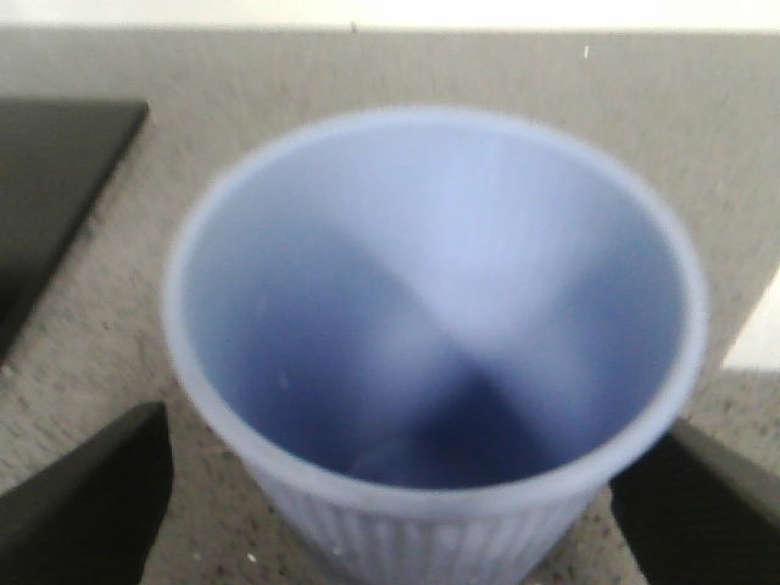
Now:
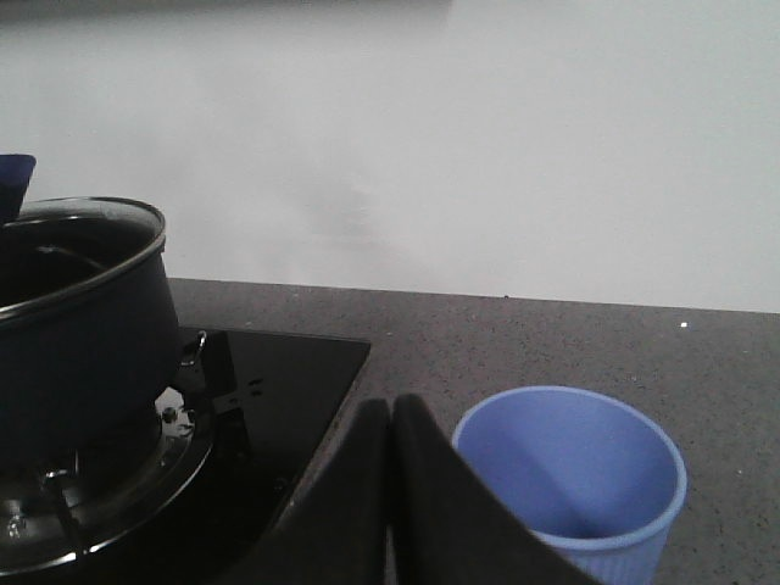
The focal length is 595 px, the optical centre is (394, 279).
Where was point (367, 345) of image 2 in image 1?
[143, 108]
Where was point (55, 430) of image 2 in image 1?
out of view
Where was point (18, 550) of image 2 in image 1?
out of view
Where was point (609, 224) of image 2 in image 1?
out of view
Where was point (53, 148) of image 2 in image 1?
out of view
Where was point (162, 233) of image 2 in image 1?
out of view
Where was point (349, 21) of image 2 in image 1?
out of view
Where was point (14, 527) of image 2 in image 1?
out of view
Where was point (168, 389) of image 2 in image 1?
out of view
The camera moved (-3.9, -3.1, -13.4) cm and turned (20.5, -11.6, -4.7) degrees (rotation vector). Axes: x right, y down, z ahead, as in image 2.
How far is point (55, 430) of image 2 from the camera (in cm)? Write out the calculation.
In image 1: out of view, so can't triangulate
Depth ≈ 29.3 cm
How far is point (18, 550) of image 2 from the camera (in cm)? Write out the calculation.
In image 1: out of view, so can't triangulate
Depth ≈ 31.5 cm
